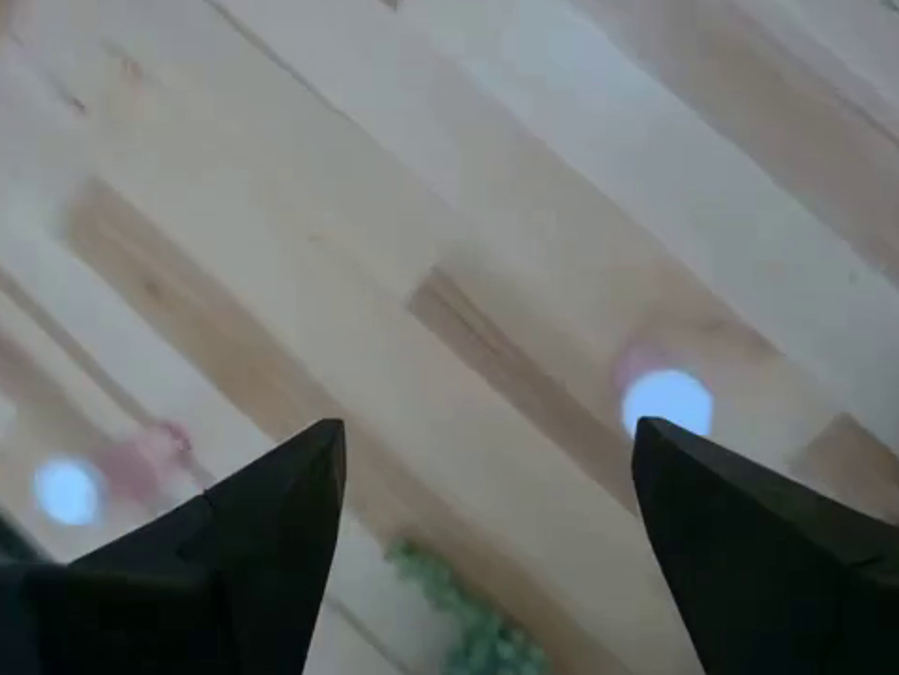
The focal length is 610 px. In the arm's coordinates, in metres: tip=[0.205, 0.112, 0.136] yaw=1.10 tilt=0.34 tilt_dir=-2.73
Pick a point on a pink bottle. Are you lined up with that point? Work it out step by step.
Pink bottle: at (665, 402)
Spot straight below the gripper: (558, 334)
Gap right in the picture ≈ 0.045 m
Gap up in the picture ≈ -0.027 m
Picture right, in the arm's axes = (cos(yaw), sin(yaw)) = (cos(1.10), sin(1.10)) = (0.454, 0.891)
Picture up, in the arm's axes = (-sin(yaw), cos(yaw)) = (-0.891, 0.454)
Move = gap right * picture right + gap up * picture up = 0.045 * (0.454, 0.891) + (-0.027) * (-0.891, 0.454) = (0.044, 0.028) m
Target = tip + move = (0.205, 0.112) + (0.044, 0.028) = (0.249, 0.140) m
Length of the move = sqrt(0.044^2 + 0.028^2) = 0.052 m
Lined up (within 0.02 m)? 0.052 >= 0.02, so no
